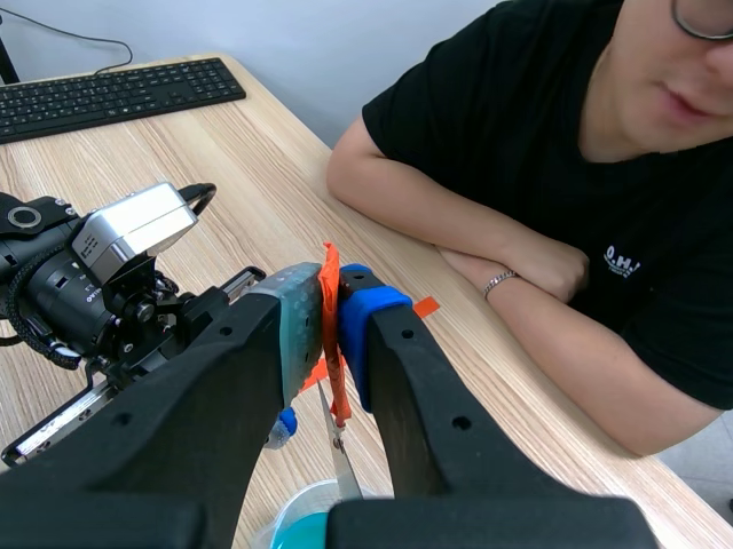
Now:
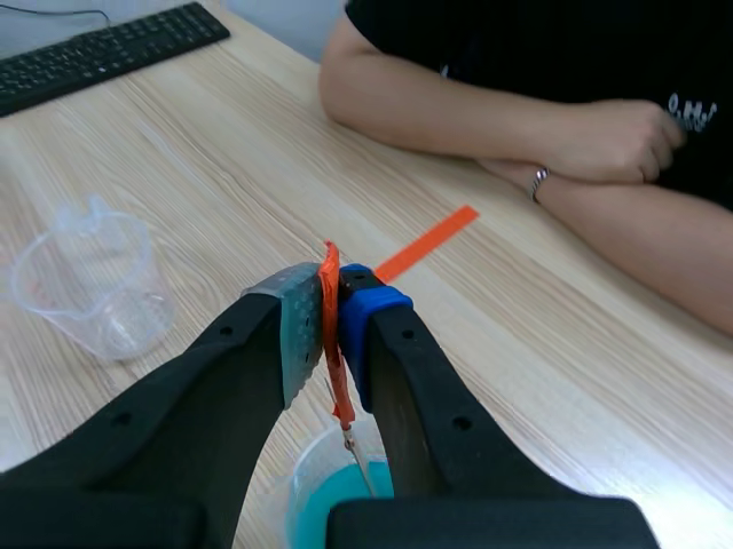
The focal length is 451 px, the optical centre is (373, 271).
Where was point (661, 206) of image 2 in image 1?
[579, 330]
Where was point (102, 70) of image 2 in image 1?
[125, 110]
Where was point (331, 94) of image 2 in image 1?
[331, 179]
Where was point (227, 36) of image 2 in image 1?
[243, 97]
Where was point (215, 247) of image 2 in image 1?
hidden
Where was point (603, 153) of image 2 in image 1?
[542, 279]
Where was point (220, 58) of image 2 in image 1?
[234, 117]
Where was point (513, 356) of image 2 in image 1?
hidden
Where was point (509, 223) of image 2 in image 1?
[462, 318]
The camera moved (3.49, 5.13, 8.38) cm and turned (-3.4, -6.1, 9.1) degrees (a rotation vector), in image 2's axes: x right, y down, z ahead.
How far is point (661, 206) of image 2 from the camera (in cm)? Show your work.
In image 1: (579, 330)
Lens distortion: small
Without the rotation = (579, 330) rotated by (3.4, 6.1, -9.1) degrees = (644, 267)
Parallax in y = 267 - 206 = 61 px
Pixels from centre = 267 - 271 = -4 px
Depth = (focal length * move down - pixels from centre * move ahead) / parallax = (451 * 5.13 - (-4) * 8.38) / 61 = (2313.63 - (-33.52)) / 61 = 2347.15 / 61 = 38.5 cm
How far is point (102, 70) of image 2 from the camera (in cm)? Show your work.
In image 1: (125, 110)
Lens distortion: small
Without the rotation = (125, 110) rotated by (3.4, 6.1, -9.1) degrees = (157, 125)
Parallax in x = 157 - 102 = 55 px
Pixels from centre = 157 - 373 = -216 px
Depth = (focal length * move right - pixels from centre * move ahead) / parallax = (451 * 3.49 - (-216) * 8.38) / 55 = (1573.99 - (-1810.08)) / 55 = 3384.07 / 55 = 61.5 cm
